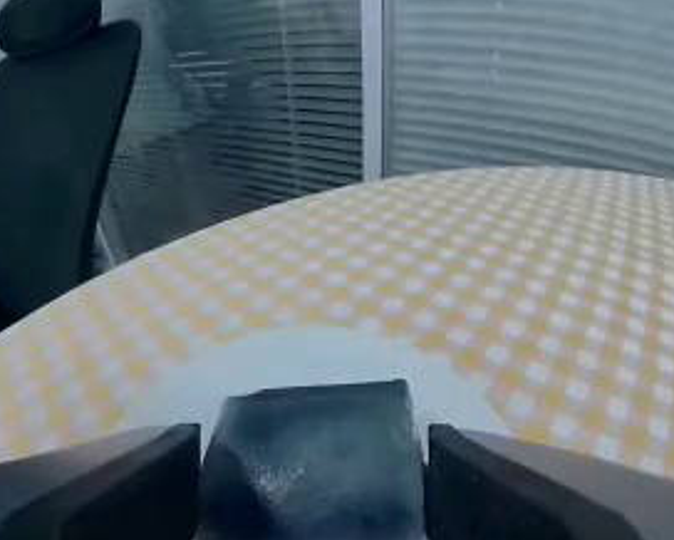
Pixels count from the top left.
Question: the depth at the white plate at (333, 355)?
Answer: 16.5 cm

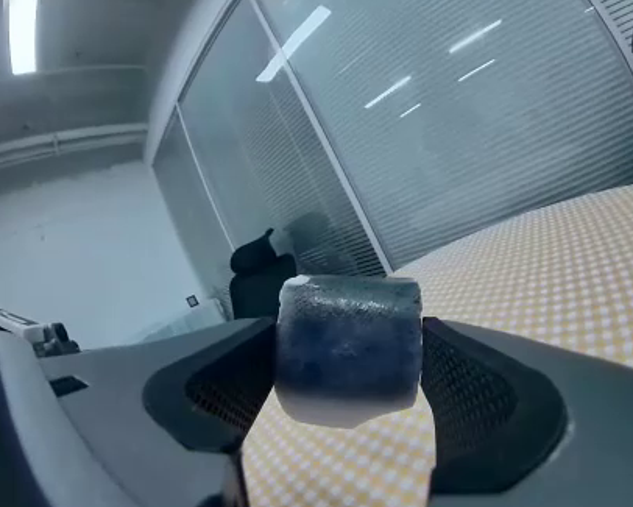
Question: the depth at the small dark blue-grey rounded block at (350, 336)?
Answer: 9.5 cm

